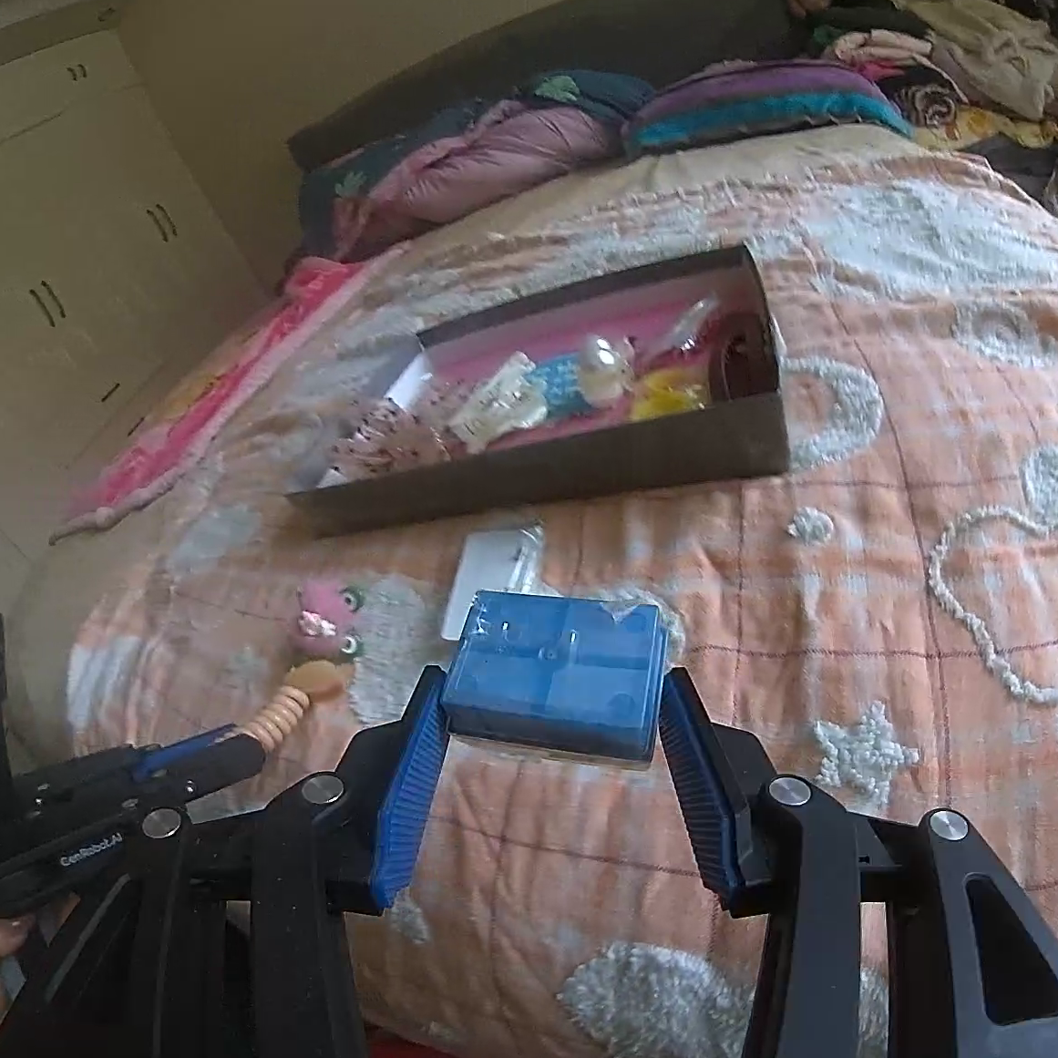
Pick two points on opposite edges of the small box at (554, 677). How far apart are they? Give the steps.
Actual size ≈ 2.9 cm
Edges: (546, 748), (564, 597)
Size in pixels = √((564 − 546)² + (748 − 597)²) = 152 px
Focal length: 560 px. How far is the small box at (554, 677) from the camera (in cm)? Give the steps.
Depth = focal length × actual size / size in pixels = 560 × 2.9 / 152 = 10.7 cm
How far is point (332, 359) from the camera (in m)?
0.673
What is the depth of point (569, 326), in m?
0.432
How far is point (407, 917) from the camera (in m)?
0.178
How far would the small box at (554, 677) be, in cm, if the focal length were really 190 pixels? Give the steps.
Depth = focal length × actual size / size in pixels = 190 × 2.9 / 152 = 3.6 cm
